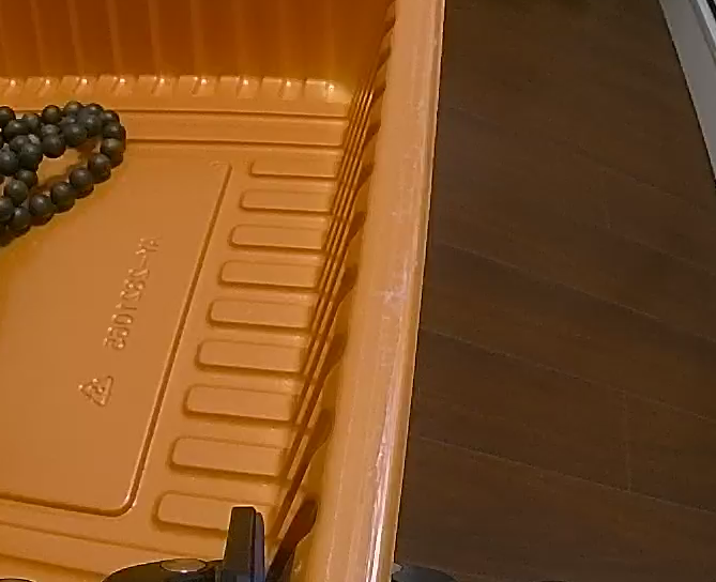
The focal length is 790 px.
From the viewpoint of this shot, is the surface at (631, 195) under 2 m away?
Yes.
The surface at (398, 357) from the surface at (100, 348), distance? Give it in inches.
4.0 in.
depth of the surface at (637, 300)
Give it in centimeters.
111.0 cm.
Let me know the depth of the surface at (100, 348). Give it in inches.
7.9 in.
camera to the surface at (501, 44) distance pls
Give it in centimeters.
136.9 cm.
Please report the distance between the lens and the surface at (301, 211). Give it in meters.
0.234 m.
